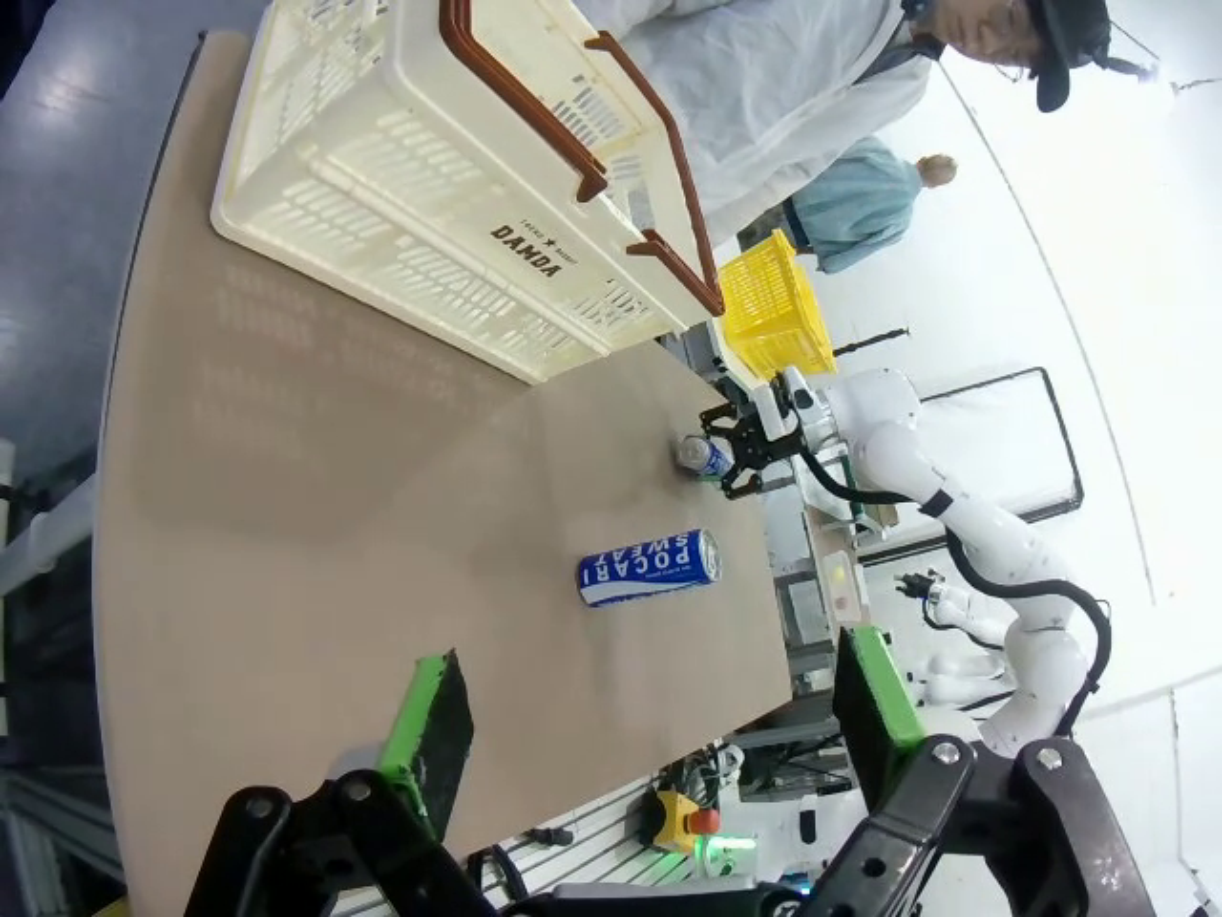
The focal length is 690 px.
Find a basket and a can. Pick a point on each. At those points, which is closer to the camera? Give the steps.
Basket: pixel (464, 163), depth ≈ 36.5 cm
Can: pixel (680, 562), depth ≈ 61.4 cm
Comparison: 36.5 < 61.4
Closer to the camera: basket
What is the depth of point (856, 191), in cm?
279.9
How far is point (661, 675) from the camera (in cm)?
77.1
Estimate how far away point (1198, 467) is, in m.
2.704
